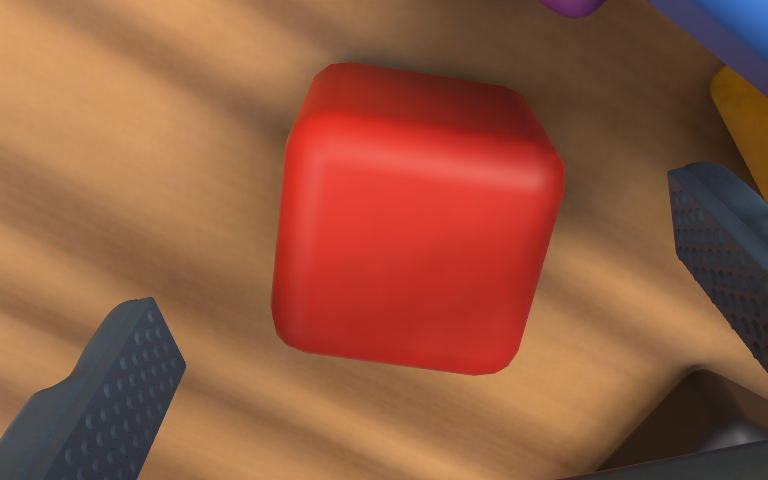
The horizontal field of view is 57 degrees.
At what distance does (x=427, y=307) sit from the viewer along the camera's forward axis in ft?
0.504

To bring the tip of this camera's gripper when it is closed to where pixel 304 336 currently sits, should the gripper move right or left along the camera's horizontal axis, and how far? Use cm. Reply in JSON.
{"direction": "left", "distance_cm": 2.3}

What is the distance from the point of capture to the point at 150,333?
0.149 meters

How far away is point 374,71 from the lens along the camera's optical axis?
17.5cm

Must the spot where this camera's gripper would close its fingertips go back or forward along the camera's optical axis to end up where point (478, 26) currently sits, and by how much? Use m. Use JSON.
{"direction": "forward", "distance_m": 0.033}

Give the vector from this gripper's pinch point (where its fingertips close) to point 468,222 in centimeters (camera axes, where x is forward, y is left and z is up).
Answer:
(-0.8, -1.2, 1.1)

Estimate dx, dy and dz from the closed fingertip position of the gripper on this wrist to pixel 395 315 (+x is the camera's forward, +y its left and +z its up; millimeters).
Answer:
(2, 3, -9)

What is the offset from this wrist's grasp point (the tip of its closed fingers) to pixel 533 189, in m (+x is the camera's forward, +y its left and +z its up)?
(-0.011, -0.025, 0.018)

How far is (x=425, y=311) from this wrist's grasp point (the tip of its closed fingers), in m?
0.009

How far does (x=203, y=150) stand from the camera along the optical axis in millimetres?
202

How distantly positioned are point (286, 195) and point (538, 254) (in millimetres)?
55

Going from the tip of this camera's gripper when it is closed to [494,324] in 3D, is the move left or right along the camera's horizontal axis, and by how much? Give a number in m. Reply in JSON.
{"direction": "right", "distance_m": 0.019}

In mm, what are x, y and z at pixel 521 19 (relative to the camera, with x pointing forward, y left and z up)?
(184, -36, 58)

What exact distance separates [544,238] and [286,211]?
55mm

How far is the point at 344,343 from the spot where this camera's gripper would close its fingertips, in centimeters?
2.2

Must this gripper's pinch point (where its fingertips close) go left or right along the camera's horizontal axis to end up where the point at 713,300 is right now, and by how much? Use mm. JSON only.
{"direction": "right", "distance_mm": 54}

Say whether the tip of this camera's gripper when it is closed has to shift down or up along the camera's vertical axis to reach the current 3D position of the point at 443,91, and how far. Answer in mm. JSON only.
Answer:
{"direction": "up", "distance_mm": 43}

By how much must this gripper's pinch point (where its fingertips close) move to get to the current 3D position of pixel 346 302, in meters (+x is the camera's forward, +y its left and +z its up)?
(0.001, 0.013, -0.006)

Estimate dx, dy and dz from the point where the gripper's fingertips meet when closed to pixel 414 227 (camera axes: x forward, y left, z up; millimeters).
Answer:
(-7, -1, 10)

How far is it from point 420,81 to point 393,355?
6.7 centimetres
